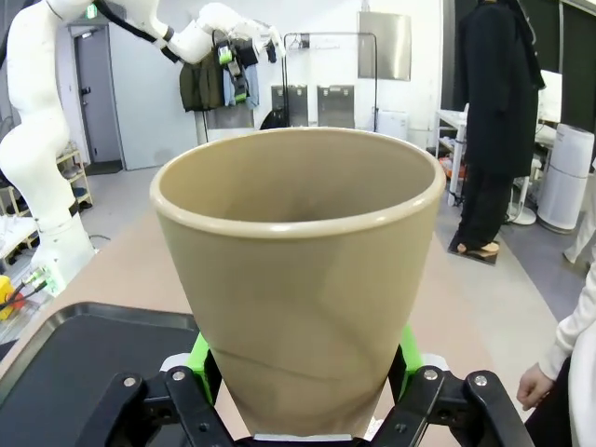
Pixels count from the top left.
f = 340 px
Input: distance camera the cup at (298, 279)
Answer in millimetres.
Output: 67 millimetres
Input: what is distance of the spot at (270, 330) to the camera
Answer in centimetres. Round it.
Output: 8 centimetres
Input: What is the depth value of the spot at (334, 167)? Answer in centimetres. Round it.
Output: 12 centimetres
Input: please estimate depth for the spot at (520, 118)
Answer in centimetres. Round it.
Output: 145 centimetres
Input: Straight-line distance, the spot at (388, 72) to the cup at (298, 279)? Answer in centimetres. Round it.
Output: 392 centimetres
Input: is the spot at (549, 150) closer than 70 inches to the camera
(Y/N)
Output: N
